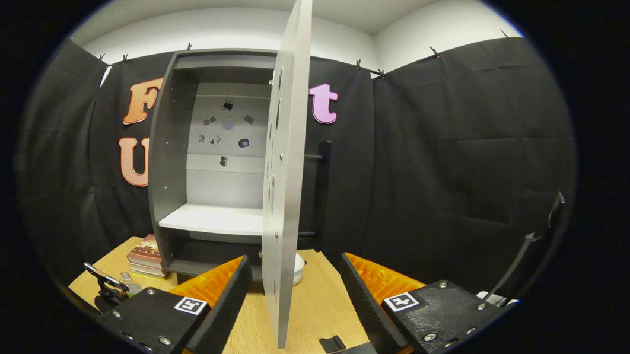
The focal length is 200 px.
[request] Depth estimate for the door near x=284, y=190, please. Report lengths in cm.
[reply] About 18.7 cm from the camera.
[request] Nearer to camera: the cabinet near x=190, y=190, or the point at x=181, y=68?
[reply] Closer: the point at x=181, y=68
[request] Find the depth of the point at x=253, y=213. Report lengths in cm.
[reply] Its depth is about 72.7 cm.
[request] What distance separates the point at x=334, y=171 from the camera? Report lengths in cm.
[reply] It's 113.1 cm away.
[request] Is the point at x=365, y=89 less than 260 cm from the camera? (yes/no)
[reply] yes
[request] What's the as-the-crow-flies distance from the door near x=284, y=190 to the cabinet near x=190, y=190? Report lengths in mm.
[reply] I get 739 mm.
